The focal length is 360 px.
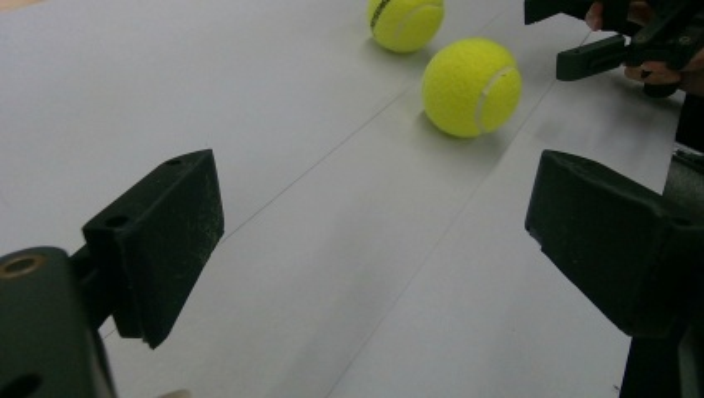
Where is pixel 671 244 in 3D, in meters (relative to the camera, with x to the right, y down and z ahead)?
(0.055, 0.008, 0.061)

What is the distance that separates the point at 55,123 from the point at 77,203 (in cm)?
7.2

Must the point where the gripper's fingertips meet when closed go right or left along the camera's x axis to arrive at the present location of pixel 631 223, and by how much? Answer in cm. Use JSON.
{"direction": "right", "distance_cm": 4.8}

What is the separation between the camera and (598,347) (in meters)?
0.184

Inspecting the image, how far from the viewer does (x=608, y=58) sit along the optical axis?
25.2 centimetres

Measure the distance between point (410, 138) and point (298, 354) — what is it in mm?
167

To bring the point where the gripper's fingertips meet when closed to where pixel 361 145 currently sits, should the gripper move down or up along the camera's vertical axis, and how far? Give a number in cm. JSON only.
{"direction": "up", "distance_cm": 3.3}

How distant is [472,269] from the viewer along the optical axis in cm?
20.3

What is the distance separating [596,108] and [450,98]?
18.0 centimetres

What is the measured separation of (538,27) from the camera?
0.406m

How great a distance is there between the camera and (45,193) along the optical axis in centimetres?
19.6

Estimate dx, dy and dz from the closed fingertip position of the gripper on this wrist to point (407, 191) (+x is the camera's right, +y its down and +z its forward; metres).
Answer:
(0.031, 0.000, 0.125)

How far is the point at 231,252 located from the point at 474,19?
369 mm

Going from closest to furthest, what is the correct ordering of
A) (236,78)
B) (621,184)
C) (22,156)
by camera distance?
(621,184) → (22,156) → (236,78)

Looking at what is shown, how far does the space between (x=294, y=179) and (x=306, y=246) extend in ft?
0.157

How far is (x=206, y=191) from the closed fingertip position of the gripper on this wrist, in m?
0.045

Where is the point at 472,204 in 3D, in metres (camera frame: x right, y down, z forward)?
(0.078, 0.004, 0.232)

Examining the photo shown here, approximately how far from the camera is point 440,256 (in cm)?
20.5

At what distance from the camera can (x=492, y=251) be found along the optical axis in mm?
212

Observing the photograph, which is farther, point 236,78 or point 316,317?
point 236,78

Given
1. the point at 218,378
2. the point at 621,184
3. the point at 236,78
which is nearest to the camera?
the point at 621,184

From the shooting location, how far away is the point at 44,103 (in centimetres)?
23.7

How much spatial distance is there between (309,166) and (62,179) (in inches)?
5.54

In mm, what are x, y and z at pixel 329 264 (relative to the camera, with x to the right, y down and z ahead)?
(-12, 35, 193)

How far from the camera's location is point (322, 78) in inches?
11.56

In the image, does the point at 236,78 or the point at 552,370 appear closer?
the point at 552,370

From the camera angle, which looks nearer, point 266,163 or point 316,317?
point 316,317
